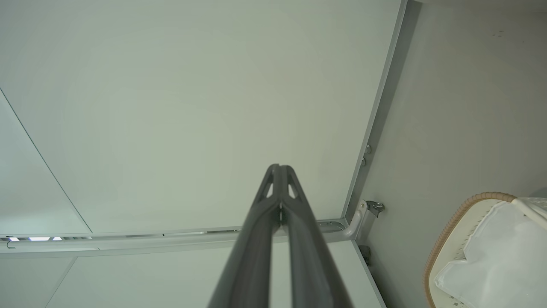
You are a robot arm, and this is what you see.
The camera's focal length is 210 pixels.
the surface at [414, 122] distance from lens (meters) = 0.630
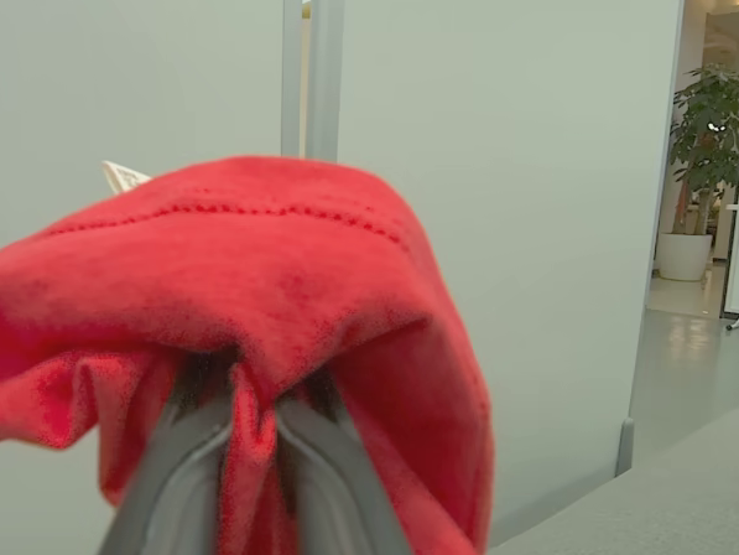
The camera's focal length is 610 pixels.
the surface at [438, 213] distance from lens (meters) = 0.898
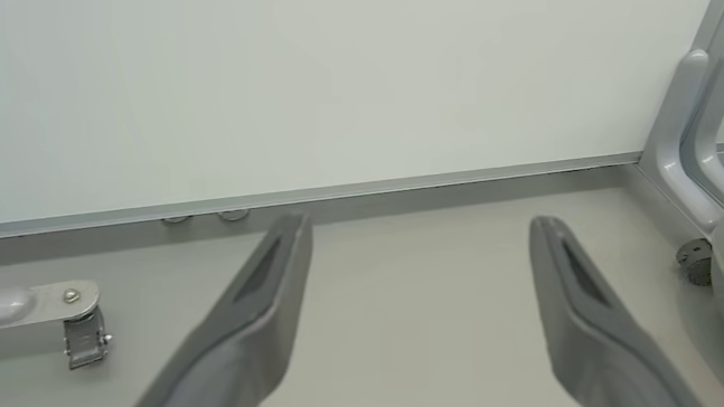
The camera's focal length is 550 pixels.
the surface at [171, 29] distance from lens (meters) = 0.508
